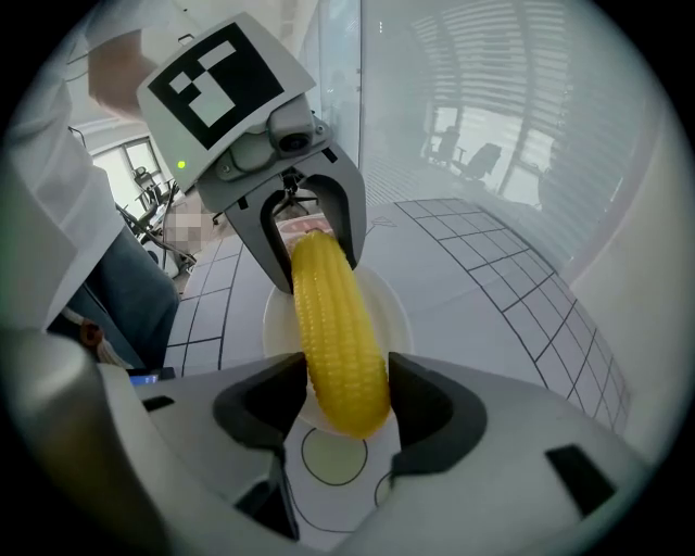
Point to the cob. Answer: column 340, row 337
